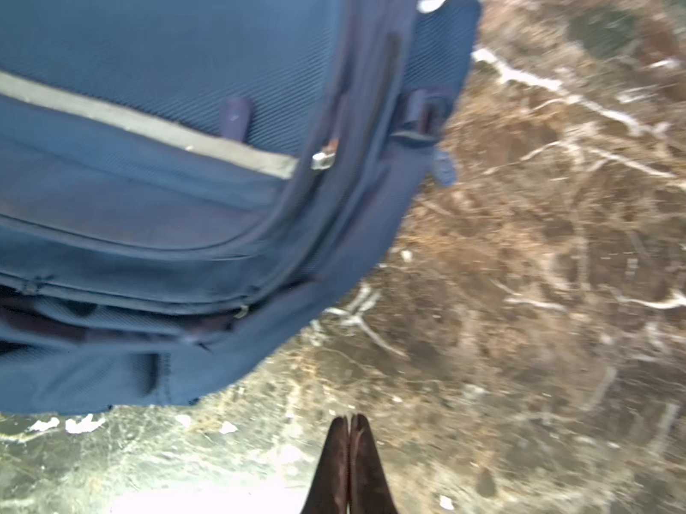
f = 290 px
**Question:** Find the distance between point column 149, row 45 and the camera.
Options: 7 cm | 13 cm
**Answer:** 13 cm

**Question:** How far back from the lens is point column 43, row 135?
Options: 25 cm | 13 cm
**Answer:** 13 cm

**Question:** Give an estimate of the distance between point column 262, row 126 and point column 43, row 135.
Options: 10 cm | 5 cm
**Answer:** 10 cm

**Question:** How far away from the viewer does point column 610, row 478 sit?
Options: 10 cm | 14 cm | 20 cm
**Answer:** 20 cm

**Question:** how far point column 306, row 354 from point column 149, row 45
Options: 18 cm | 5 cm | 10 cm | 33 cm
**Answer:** 18 cm

